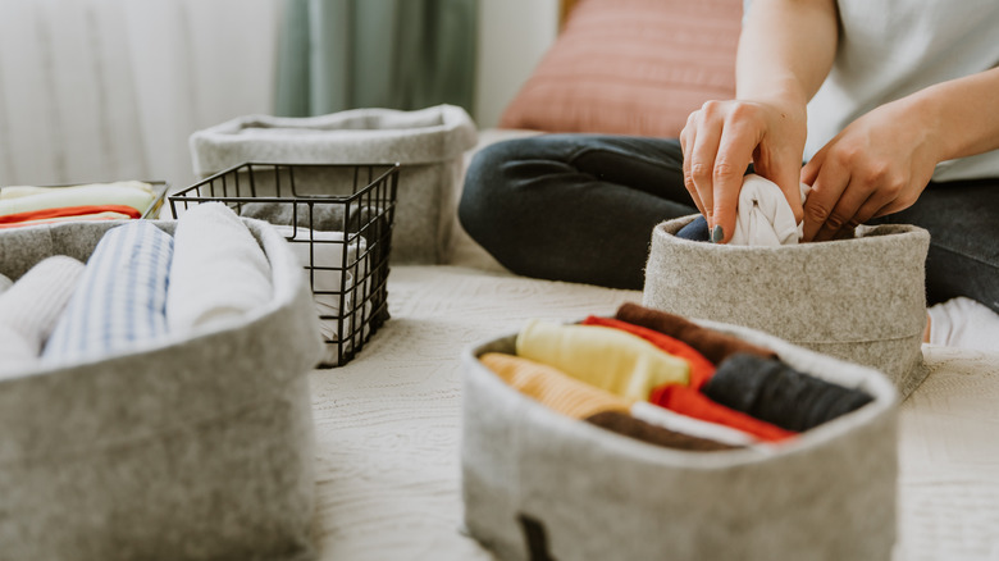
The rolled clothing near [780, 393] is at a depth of 680 mm.
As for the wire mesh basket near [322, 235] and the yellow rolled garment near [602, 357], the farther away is the wire mesh basket.
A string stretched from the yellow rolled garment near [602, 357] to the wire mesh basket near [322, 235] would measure 387 mm.
